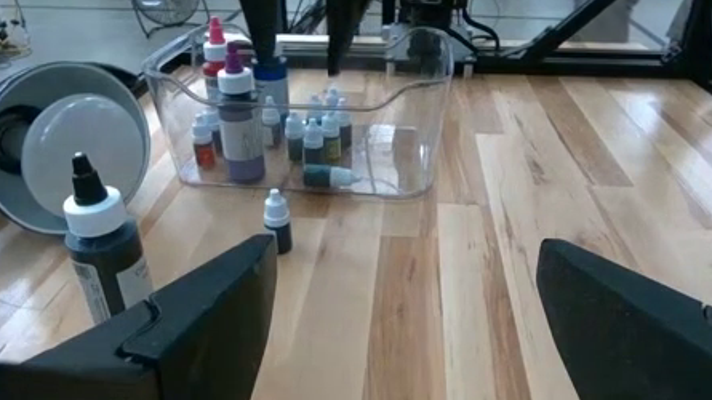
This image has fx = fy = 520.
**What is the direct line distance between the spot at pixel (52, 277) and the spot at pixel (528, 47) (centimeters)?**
62.7 centimeters

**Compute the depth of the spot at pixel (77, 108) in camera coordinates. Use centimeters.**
37.5 centimeters

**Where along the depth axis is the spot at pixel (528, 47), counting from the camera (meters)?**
0.706 meters

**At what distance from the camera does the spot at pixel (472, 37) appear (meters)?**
0.753 meters

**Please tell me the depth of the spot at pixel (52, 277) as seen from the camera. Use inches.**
14.2 inches

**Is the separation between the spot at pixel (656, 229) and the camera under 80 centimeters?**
yep

